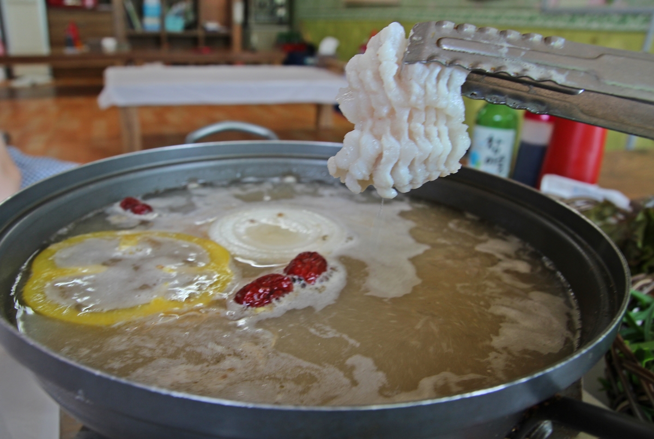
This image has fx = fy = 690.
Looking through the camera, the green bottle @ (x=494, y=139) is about 98.1cm away.
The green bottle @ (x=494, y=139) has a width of 6.1cm.
